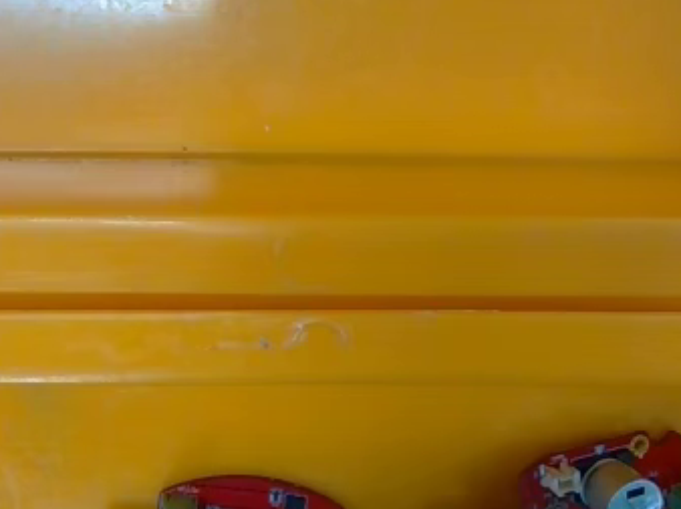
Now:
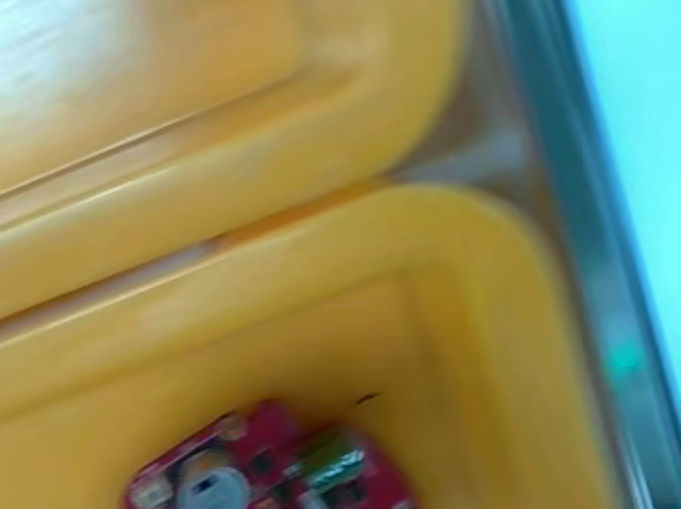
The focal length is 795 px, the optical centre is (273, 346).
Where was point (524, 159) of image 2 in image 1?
out of view
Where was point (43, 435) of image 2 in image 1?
[463, 387]
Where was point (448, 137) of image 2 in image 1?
out of view
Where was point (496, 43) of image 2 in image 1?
out of view
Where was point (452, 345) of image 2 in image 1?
out of view
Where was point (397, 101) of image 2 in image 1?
out of view
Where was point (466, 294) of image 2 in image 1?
out of view
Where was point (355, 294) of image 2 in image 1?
out of view
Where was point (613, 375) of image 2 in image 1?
out of view
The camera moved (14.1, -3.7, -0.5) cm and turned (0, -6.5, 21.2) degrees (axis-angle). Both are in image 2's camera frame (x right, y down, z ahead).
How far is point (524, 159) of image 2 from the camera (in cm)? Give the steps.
Same point in image 1: out of view, so can't triangulate
Estimated depth: about 20.0 cm
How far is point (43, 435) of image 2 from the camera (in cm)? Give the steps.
Same point in image 1: (463, 387)
Lens distortion: small
Without the rotation = (463, 387) rotated by (0, 6.5, -21.2) degrees = (561, 298)
Disparity in x = 561 - 43 = 518 px
Pixels from centre = 561 - 273 = 288 px
Depth = (focal length * move right - pixels from centre * move ahead) / disparity = (795 * 14.1 - 288 * (-0.5)) / 518 = (11209.5 - (-144)) / 518 = 11353.5 / 518 = 21.9 cm
